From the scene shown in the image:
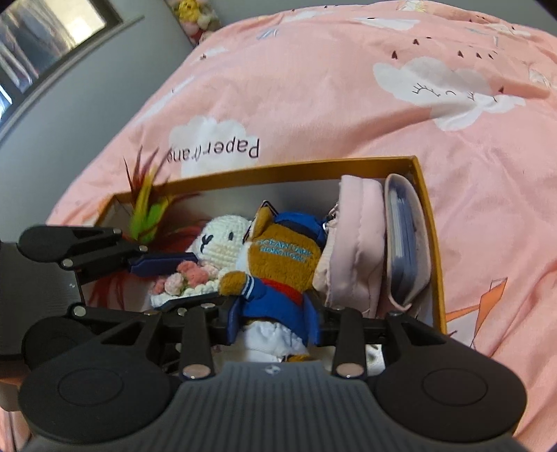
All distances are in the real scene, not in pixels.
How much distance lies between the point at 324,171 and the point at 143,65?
1.70 meters

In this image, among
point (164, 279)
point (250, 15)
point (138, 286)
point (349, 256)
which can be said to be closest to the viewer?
point (349, 256)

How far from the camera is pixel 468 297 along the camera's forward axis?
6.23 inches

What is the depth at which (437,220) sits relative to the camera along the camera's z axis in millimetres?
203

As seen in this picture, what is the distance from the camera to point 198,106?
346 mm

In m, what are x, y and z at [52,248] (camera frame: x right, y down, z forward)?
(-0.143, 0.010, 0.122)

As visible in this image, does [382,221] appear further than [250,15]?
No

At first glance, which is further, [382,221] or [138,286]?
[138,286]

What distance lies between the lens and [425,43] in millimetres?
265

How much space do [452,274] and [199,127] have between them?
36.1cm

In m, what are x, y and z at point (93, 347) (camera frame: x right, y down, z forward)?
(-0.051, 0.032, 0.055)

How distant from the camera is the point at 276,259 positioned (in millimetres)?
145

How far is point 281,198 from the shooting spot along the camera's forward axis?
7.53 inches

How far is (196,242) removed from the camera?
0.21 metres

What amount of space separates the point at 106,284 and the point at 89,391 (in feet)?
0.71

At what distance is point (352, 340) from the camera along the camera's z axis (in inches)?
2.79

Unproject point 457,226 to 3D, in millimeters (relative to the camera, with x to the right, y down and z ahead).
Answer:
(161, -6, 188)

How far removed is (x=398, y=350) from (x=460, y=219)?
188mm

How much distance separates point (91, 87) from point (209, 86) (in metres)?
1.22

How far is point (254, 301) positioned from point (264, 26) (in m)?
0.90

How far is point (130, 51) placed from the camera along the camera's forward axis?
3.632 feet

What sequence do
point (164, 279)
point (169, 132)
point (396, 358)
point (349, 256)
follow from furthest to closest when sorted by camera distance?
1. point (169, 132)
2. point (164, 279)
3. point (349, 256)
4. point (396, 358)

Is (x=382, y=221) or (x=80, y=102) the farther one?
(x=80, y=102)
